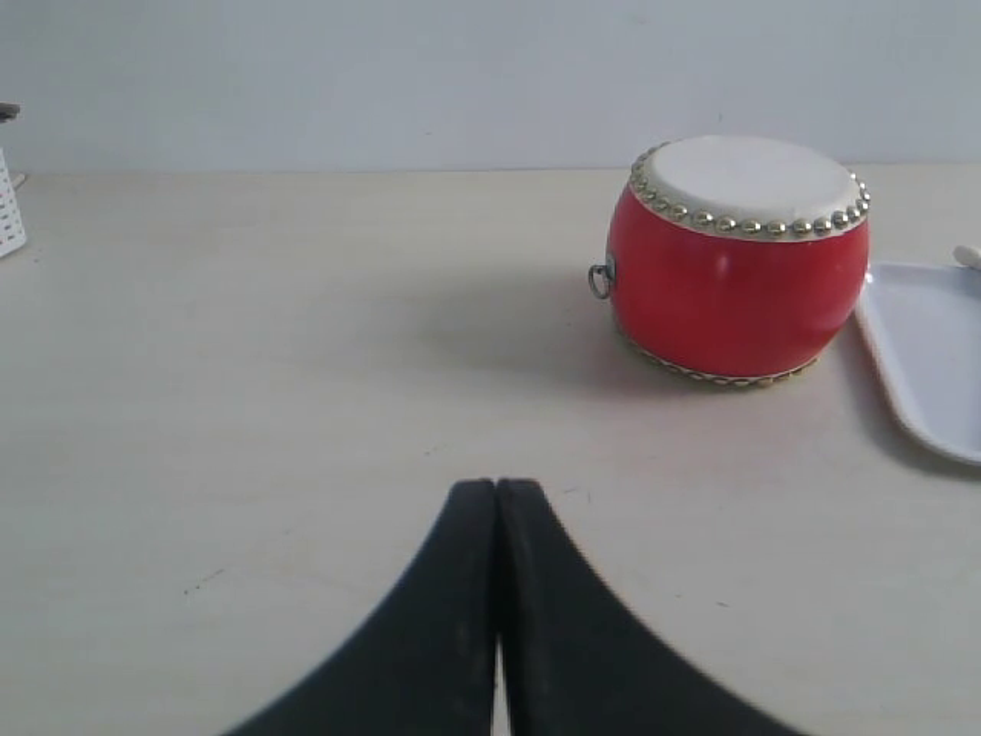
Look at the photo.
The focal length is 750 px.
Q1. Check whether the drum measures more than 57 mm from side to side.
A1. yes

